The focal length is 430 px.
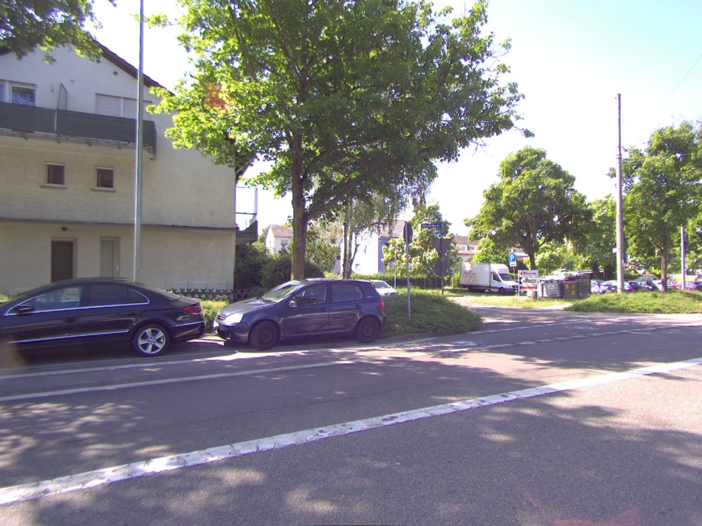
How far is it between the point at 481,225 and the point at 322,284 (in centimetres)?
1933

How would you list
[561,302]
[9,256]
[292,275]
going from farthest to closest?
[561,302] → [9,256] → [292,275]

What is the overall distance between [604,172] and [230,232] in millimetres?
21403

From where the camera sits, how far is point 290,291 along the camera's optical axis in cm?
983

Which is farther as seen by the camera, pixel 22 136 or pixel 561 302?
pixel 561 302

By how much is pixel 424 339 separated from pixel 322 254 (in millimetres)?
15264

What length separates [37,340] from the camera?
7397mm

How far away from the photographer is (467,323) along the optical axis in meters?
13.2

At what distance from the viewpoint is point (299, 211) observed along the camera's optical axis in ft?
43.1

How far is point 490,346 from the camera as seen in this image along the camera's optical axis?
8955 millimetres

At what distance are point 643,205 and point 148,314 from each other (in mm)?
25711

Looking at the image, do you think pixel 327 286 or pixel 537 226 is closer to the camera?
pixel 327 286

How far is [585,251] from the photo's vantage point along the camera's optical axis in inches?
2364

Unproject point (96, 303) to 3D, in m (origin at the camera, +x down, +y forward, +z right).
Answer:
(0.70, 7.92, -4.61)

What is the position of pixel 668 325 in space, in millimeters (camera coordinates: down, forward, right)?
(1736, 12375, 9242)

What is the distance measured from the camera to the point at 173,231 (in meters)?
17.7

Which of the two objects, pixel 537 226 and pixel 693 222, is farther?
pixel 537 226

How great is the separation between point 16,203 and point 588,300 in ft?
81.2

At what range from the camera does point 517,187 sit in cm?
2531

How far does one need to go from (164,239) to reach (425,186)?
12867 millimetres

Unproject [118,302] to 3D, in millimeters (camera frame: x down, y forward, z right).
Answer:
(722, 8190, -4371)

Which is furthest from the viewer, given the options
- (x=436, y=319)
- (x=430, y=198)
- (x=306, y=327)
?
(x=430, y=198)

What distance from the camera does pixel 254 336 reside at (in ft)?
30.0
